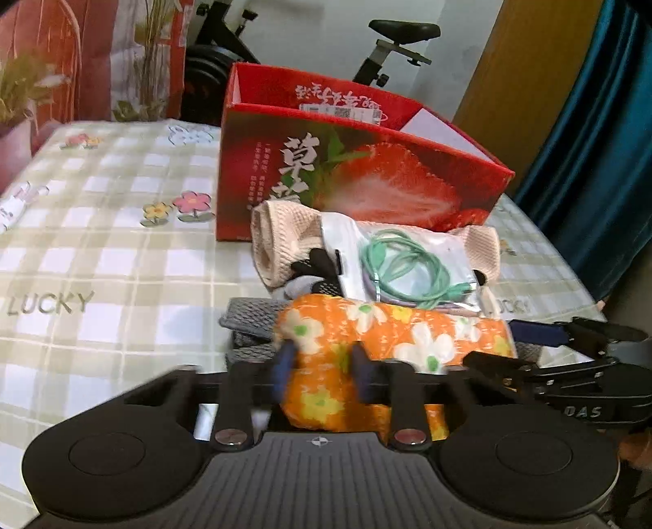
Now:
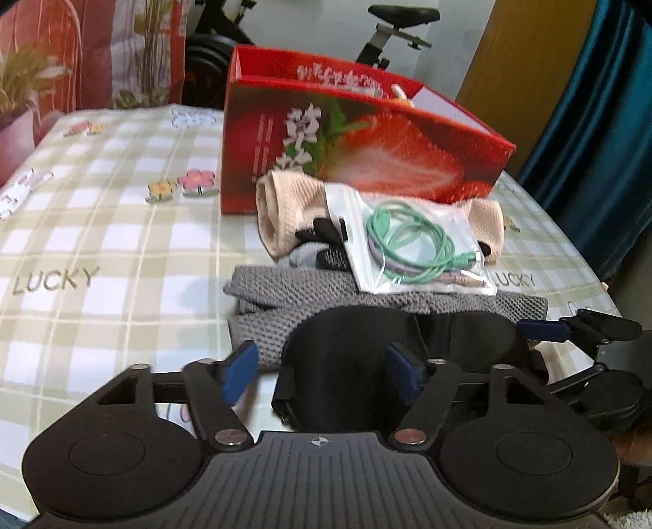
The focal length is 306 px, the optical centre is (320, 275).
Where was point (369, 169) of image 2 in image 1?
[366, 198]
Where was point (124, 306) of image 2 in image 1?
[119, 334]
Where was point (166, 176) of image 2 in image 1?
[161, 197]
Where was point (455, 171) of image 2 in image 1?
[452, 199]
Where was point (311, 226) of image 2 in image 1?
[306, 257]
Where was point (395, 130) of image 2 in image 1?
[393, 159]
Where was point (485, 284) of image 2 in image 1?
[479, 314]
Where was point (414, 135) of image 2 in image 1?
[413, 164]
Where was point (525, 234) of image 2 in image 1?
[521, 257]
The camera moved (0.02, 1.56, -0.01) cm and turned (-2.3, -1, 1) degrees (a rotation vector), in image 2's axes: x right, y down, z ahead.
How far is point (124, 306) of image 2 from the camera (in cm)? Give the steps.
Same point in image 1: (119, 334)
Lens distortion: too large to triangulate
Depth ~ 18.6 cm
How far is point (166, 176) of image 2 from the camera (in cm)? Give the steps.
Same point in image 1: (161, 197)
Lens distortion: too large to triangulate
Depth ~ 29.2 cm
